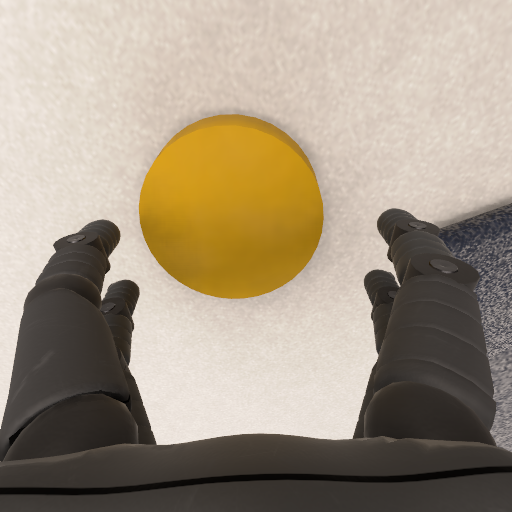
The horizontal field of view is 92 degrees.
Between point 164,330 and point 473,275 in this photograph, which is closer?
point 473,275

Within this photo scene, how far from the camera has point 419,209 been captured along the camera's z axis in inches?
7.65

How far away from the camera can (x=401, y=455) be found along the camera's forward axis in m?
0.032

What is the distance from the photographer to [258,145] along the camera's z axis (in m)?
0.123

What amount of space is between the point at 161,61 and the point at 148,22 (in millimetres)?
18

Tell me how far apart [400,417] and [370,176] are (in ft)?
0.576

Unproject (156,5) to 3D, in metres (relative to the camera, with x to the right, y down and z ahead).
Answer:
(-0.054, -0.135, 0.133)

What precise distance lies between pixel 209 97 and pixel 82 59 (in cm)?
7.4

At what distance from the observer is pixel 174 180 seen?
126 mm

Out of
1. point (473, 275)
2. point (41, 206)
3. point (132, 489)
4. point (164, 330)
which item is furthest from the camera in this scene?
point (164, 330)

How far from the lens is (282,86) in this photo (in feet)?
0.499

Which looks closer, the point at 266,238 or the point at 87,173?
the point at 266,238

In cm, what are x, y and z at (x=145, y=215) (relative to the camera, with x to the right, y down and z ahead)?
(-6.3, -2.3, 14.1)

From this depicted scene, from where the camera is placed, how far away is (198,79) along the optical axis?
0.149 meters

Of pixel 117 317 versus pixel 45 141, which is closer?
pixel 117 317

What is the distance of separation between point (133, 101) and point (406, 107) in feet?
0.572

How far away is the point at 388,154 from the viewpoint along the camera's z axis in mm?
173

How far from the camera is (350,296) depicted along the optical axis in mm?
236

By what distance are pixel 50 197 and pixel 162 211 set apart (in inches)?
4.48

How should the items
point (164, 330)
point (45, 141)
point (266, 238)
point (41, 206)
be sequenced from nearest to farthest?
point (266, 238) → point (45, 141) → point (41, 206) → point (164, 330)

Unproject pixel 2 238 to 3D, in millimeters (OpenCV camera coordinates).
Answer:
(-203, -14, 197)

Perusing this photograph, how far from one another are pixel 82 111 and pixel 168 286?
14.1 centimetres

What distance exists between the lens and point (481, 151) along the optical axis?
0.571 ft
